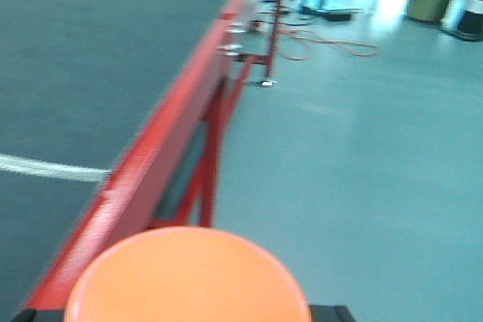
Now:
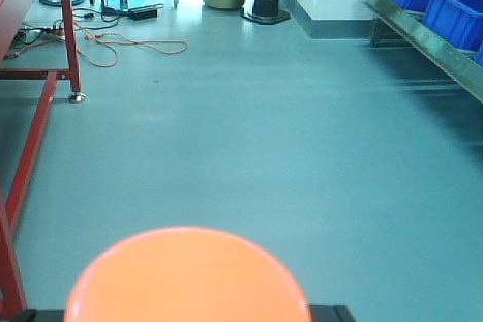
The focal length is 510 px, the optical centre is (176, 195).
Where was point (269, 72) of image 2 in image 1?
[464, 86]
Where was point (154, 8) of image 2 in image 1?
[351, 12]
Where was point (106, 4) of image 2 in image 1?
[304, 4]
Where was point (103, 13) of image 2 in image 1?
[300, 12]
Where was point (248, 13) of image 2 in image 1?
[450, 28]
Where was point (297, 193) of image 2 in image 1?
[470, 204]
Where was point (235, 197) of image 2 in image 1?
[400, 195]
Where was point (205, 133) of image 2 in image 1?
[381, 132]
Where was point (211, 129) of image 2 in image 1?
[388, 131]
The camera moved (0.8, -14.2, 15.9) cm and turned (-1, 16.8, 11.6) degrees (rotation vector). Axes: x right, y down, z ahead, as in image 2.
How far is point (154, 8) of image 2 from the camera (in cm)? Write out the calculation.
In image 1: (351, 12)
Lens distortion: small
With the camera's turn undone = (351, 12) rotated by (1, -16.8, -11.6) degrees = (158, -5)
Disparity in y = -5 − 8 = -13 px
Pixels from centre = -5 − 195 = -200 px
Depth = (focal length × move down − pixels from centre × move ahead) / disparity = (510 × (-14.2) − (-200) × 15.9) / (-13) = (-7242 − (-3180)) / (-13) = -4062 / (-13) = 312.5 cm
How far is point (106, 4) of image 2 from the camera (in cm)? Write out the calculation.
In image 1: (304, 4)
Lens distortion: small
With the camera's turn undone = (304, 4) rotated by (1, -16.8, -11.6) degrees = (112, -9)
Disparity in y = -9 − 4 = -13 px
Pixels from centre = -9 − 195 = -204 px
Depth = (focal length × move down − pixels from centre × move ahead) / disparity = (510 × (-14.2) − (-204) × 15.9) / (-13) = (-7242 − (-3243.6)) / (-13) = -3998.4 / (-13) = 307.6 cm
